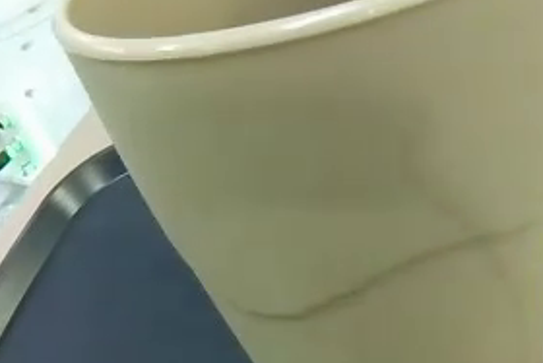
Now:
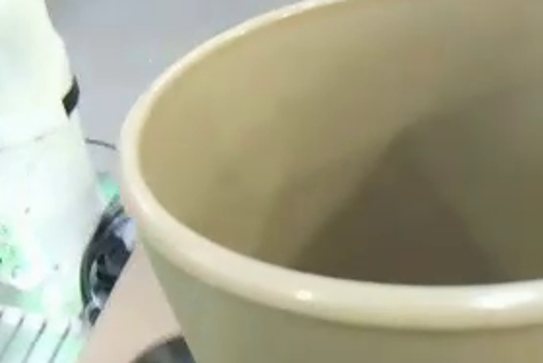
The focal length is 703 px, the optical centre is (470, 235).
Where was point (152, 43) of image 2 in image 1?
hidden
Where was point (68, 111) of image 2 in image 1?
out of view
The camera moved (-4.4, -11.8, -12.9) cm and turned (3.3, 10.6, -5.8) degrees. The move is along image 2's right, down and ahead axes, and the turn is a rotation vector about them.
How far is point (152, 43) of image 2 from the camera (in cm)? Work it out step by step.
Match in image 1: hidden, so can't triangulate
Depth ≈ 256.0 cm
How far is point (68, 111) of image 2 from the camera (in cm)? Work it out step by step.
Match in image 1: out of view, so can't triangulate
Depth ≈ 59.4 cm
